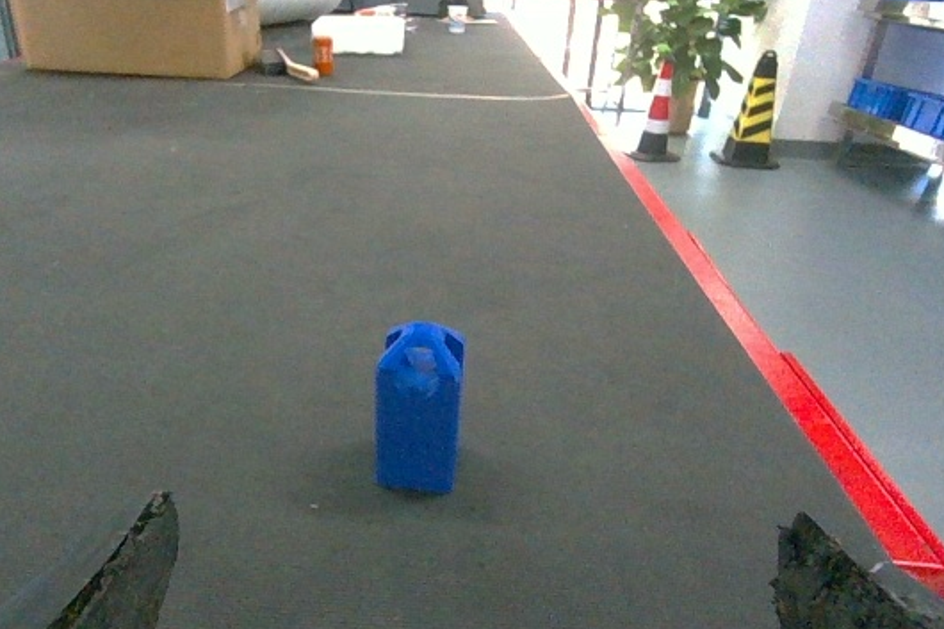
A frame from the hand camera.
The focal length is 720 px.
What distance lies between the red strip at <914, 546> and the tips of the gripper, in cm? approximately 32.4cm
